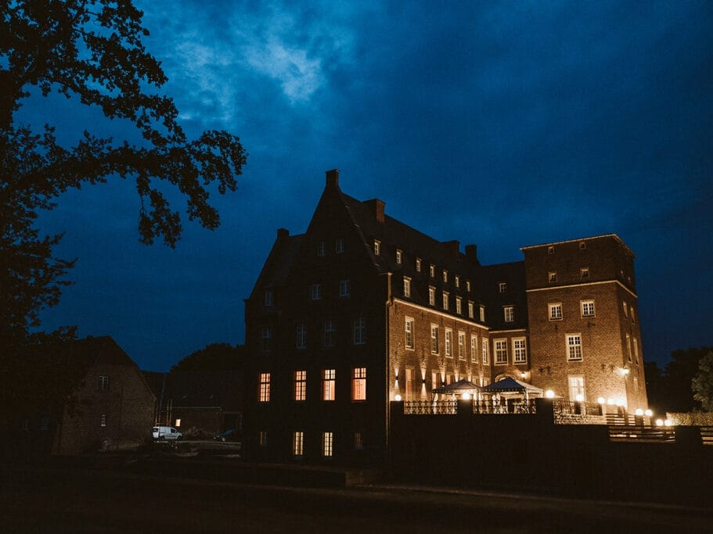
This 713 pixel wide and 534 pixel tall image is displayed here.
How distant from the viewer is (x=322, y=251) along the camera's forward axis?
38106 millimetres

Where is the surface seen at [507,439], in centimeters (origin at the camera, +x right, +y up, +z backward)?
(744, -852, -2957)

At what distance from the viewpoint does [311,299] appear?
125 feet

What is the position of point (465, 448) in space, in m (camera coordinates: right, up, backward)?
(5.58, -9.31, -30.77)

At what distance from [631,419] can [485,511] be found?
16234mm

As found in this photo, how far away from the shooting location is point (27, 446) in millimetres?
46627

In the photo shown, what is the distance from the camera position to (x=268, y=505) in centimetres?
2198

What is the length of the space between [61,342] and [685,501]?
23.8m

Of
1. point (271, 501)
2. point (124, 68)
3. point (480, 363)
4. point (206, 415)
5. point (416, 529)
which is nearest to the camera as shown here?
point (124, 68)

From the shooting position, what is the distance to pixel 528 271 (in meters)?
42.7

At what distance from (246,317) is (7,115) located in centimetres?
2809

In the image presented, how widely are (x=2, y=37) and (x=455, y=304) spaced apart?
109ft

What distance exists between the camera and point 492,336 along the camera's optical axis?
4460 cm

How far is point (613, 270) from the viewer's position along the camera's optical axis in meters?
39.5

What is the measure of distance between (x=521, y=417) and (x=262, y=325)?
59.4 ft

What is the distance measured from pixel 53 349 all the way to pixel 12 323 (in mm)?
1434

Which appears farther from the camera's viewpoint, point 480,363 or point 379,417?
point 480,363

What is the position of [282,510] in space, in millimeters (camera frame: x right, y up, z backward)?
(-2554, -8396, -20569)

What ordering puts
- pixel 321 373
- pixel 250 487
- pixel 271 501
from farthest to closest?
pixel 321 373 → pixel 250 487 → pixel 271 501

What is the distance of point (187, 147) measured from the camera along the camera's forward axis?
46.9 ft

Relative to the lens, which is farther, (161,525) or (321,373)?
(321,373)

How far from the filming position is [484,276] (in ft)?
160

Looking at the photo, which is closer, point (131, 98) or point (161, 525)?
point (131, 98)
